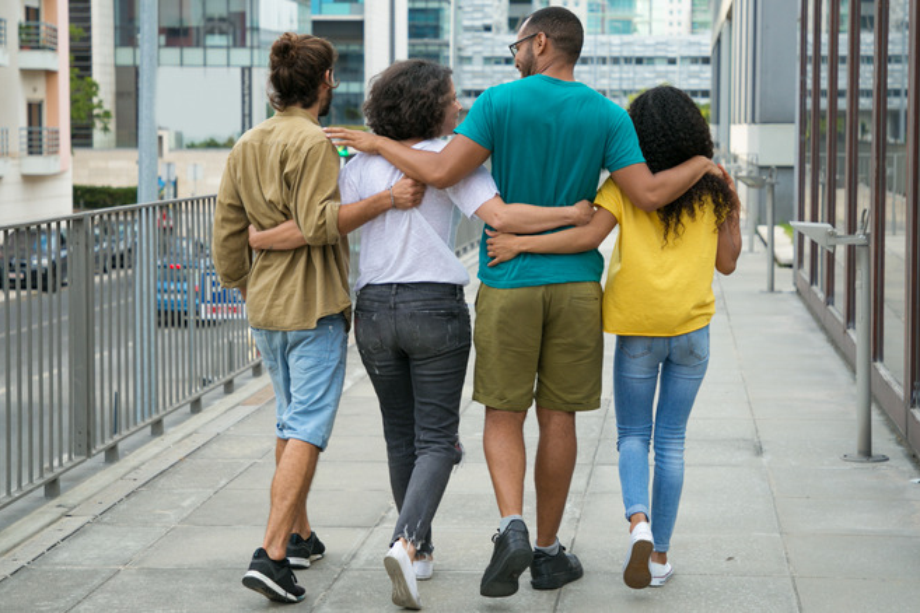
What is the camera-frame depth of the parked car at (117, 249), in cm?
723.0
